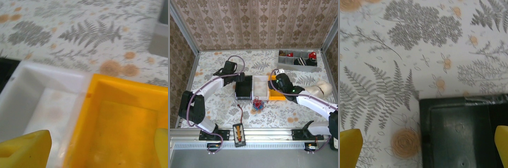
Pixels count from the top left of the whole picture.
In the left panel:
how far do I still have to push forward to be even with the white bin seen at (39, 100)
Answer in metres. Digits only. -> 0.153
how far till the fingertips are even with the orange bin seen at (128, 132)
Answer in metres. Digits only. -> 0.102
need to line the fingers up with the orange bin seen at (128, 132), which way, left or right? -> right
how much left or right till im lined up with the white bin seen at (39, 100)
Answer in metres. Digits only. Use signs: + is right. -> -0.116
